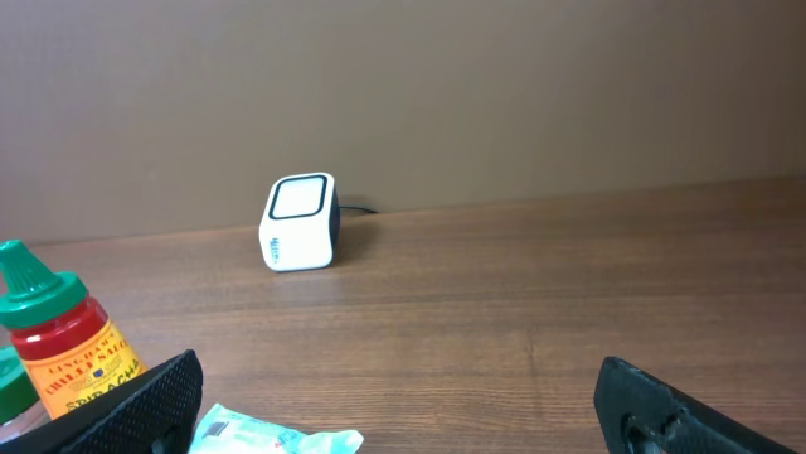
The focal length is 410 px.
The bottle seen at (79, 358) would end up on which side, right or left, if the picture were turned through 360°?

left

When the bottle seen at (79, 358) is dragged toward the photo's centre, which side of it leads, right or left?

right

